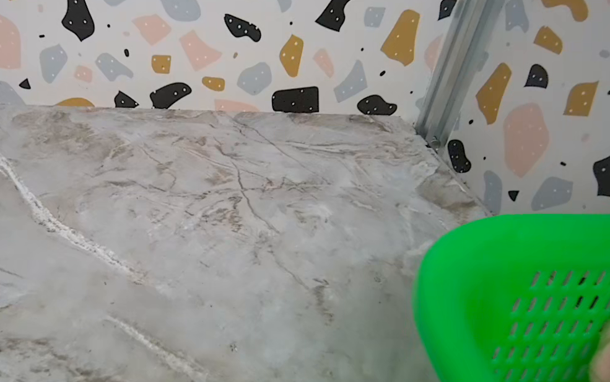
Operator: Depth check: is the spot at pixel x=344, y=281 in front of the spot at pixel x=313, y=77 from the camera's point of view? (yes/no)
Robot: yes
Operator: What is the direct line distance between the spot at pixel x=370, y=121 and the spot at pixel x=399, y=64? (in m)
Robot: 0.073 m
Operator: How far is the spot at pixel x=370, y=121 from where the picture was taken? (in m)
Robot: 0.499 m
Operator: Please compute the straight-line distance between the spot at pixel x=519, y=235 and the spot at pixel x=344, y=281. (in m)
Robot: 0.122 m
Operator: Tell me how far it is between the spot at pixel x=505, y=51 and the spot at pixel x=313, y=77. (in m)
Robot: 0.188 m
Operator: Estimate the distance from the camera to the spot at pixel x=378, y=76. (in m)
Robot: 0.521 m
